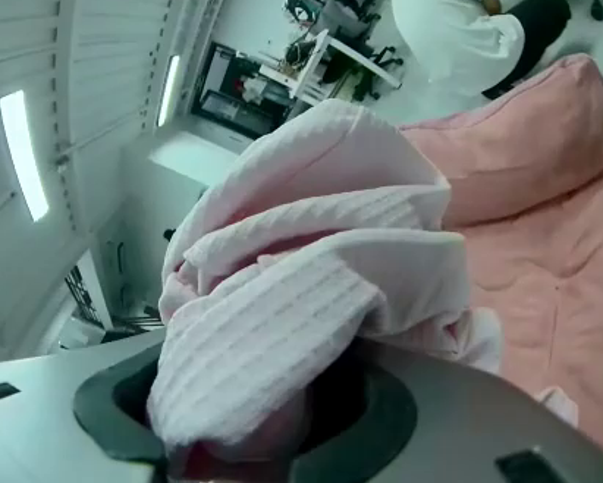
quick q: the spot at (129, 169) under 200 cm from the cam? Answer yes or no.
No
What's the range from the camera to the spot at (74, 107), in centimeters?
118.7
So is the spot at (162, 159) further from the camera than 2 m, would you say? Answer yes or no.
Yes
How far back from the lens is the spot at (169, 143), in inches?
135.4
